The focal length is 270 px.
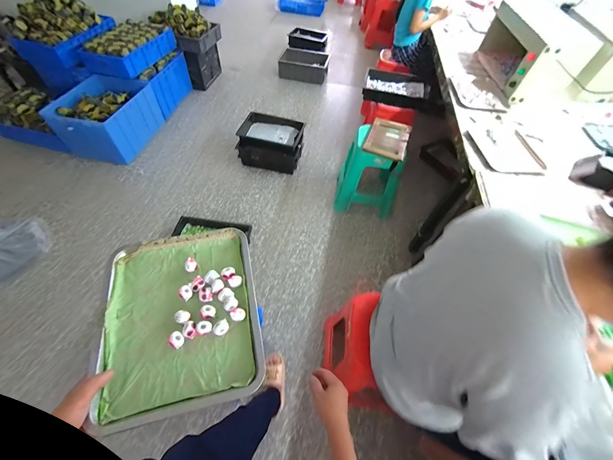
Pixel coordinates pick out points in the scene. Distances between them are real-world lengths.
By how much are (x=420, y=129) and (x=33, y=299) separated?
2649 millimetres

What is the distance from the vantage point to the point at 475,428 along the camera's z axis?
0.499m

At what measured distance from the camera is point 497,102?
1.315 metres

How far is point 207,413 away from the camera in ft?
3.593

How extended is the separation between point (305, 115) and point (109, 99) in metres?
1.438

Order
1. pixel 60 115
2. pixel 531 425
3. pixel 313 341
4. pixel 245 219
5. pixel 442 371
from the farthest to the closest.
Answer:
1. pixel 60 115
2. pixel 245 219
3. pixel 313 341
4. pixel 442 371
5. pixel 531 425

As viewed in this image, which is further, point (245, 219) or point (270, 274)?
point (245, 219)

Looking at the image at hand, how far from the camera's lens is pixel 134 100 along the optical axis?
186.9cm

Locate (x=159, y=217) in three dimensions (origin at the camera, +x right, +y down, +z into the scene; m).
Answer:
(-0.923, -0.081, 1.670)

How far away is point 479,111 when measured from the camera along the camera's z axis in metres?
1.279

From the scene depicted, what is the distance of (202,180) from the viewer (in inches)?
72.27

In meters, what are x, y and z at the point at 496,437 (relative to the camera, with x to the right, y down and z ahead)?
(0.325, 0.355, 0.453)

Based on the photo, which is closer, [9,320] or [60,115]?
[9,320]

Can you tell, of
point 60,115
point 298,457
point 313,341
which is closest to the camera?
point 298,457

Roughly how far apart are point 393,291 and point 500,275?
1.183 feet

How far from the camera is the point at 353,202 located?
1824 mm

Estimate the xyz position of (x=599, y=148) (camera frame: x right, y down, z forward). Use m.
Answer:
(1.250, -0.346, 1.133)

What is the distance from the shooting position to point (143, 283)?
1.654 ft

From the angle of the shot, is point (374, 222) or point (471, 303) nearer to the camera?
point (471, 303)

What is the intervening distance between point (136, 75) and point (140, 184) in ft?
2.786

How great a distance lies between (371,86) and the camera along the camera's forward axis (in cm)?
176.0

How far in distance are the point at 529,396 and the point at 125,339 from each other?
63.3 centimetres

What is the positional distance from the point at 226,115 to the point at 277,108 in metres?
0.435
